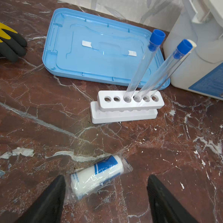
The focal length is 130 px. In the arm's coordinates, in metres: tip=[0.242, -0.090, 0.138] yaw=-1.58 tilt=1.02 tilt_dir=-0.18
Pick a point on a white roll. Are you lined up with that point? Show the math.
White roll: pixel (96, 178)
Where the gripper would land if lowered straight down: (86, 186)
Offset right in the image ~ 0.014 m
Offset up in the image ~ 0.009 m
Image right, in the arm's axes = (cos(yaw), sin(yaw)) = (cos(-1.58), sin(-1.58)) = (-0.009, -1.000)
Image up, in the arm's axes = (-sin(yaw), cos(yaw)) = (1.000, -0.009)
Move = offset right * image right + offset up * image up = 0.014 * (-0.009, -1.000) + 0.009 * (1.000, -0.009) = (0.009, -0.014) m
Goal = tip + move = (0.242, -0.090) + (0.009, -0.014) = (0.251, -0.104) m
Length of the move = sqrt(0.009**2 + (-0.014)**2) = 0.017 m
Lined up (within 0.02 m)? 0.017 < 0.02, so yes
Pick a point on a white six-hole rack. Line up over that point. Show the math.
White six-hole rack: pixel (127, 113)
Where the gripper would land if lowered straight down: (86, 186)
Offset right in the image ~ 0.077 m
Offset up in the image ~ 0.122 m
Image right, in the arm's axes = (cos(yaw), sin(yaw)) = (cos(-1.58), sin(-1.58)) = (-0.009, -1.000)
Image up, in the arm's axes = (-sin(yaw), cos(yaw)) = (1.000, -0.009)
Move = offset right * image right + offset up * image up = 0.077 * (-0.009, -1.000) + 0.122 * (1.000, -0.009) = (0.121, -0.078) m
Goal = tip + move = (0.242, -0.090) + (0.121, -0.078) = (0.363, -0.168) m
Length of the move = sqrt(0.121**2 + (-0.078)**2) = 0.144 m
Lined up already (within 0.02 m)? 0.144 >= 0.02, so no
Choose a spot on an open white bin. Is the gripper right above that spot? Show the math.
Open white bin: pixel (218, 48)
Where the gripper would land if lowered straight down: (86, 186)
Offset right in the image ~ 0.233 m
Offset up in the image ~ 0.221 m
Image right, in the arm's axes = (cos(yaw), sin(yaw)) = (cos(-1.58), sin(-1.58)) = (-0.009, -1.000)
Image up, in the arm's axes = (-sin(yaw), cos(yaw)) = (1.000, -0.009)
Move = offset right * image right + offset up * image up = 0.233 * (-0.009, -1.000) + 0.221 * (1.000, -0.009) = (0.219, -0.235) m
Goal = tip + move = (0.242, -0.090) + (0.219, -0.235) = (0.461, -0.325) m
Length of the move = sqrt(0.219**2 + (-0.235)**2) = 0.321 m
Lined up (within 0.02 m)? 0.321 >= 0.02, so no
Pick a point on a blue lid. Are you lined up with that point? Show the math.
Blue lid: pixel (92, 58)
Where the gripper would land if lowered straight down: (86, 186)
Offset right in the image ~ -0.001 m
Offset up in the image ~ 0.280 m
Image right, in the arm's axes = (cos(yaw), sin(yaw)) = (cos(-1.58), sin(-1.58)) = (-0.009, -1.000)
Image up, in the arm's axes = (-sin(yaw), cos(yaw)) = (1.000, -0.009)
Move = offset right * image right + offset up * image up = -0.001 * (-0.009, -1.000) + 0.280 * (1.000, -0.009) = (0.280, -0.002) m
Goal = tip + move = (0.242, -0.090) + (0.280, -0.002) = (0.522, -0.092) m
Length of the move = sqrt(0.280**2 + (-0.002)**2) = 0.280 m
Lined up (within 0.02 m)? 0.280 >= 0.02, so no
